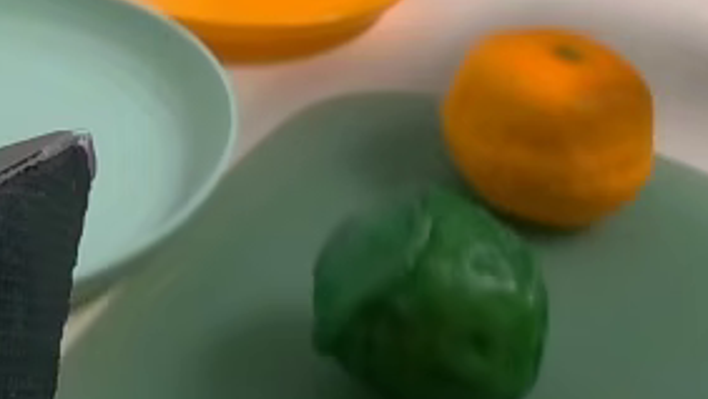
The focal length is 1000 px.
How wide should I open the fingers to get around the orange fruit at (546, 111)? My estimate is 68 millimetres.
